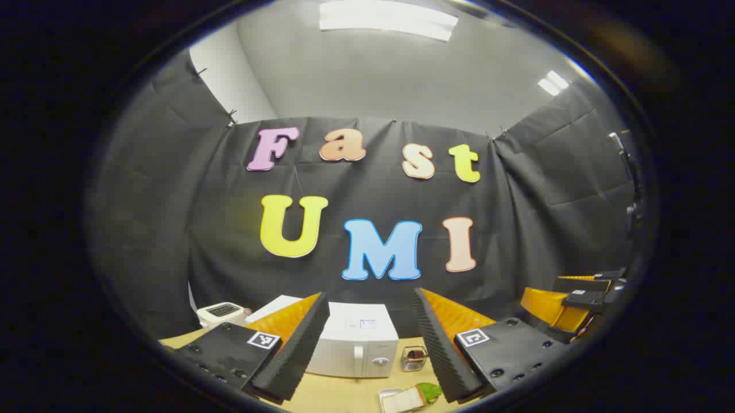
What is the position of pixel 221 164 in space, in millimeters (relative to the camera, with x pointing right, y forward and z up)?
(-921, 845, 322)

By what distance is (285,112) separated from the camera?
2.201 metres

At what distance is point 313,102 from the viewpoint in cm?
205.3

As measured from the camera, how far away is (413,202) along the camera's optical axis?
88.6 centimetres

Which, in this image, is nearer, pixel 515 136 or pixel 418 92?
pixel 515 136

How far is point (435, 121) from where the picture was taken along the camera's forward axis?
2.220 metres

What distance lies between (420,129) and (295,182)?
82.6 cm

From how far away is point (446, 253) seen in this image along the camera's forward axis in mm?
813

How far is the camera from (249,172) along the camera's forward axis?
0.866 metres

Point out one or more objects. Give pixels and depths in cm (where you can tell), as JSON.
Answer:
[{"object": "wooden table", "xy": [344, 396]}, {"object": "white microwave oven", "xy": [356, 345], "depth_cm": 36.7}]

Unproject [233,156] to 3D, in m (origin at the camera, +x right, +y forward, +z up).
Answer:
(-0.846, 0.883, 0.385)

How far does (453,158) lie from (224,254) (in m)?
1.402

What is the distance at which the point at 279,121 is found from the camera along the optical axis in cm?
99.8

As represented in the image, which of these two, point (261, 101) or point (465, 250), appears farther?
point (261, 101)

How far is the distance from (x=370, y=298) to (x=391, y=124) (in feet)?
3.603

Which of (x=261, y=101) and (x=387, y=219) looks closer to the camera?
(x=387, y=219)

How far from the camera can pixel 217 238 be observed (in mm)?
708

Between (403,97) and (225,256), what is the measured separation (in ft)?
8.270
